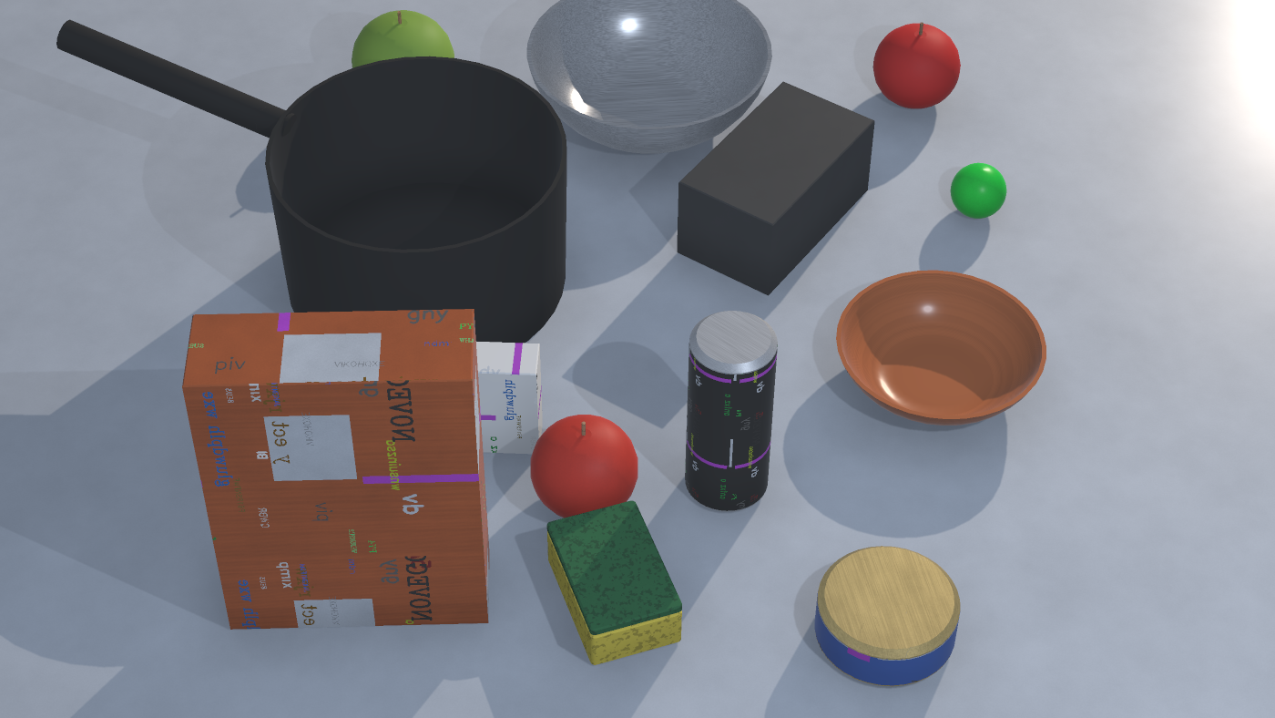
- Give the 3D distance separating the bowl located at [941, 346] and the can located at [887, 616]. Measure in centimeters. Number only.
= 26
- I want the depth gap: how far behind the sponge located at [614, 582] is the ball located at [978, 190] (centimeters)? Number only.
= 25
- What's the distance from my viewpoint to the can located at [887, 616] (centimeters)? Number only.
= 134
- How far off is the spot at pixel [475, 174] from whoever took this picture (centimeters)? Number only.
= 164
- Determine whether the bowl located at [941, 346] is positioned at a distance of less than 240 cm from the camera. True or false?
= true
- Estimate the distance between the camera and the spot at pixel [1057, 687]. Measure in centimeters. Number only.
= 135
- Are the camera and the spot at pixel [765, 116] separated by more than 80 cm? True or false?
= true
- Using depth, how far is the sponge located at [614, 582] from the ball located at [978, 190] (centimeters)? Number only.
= 44
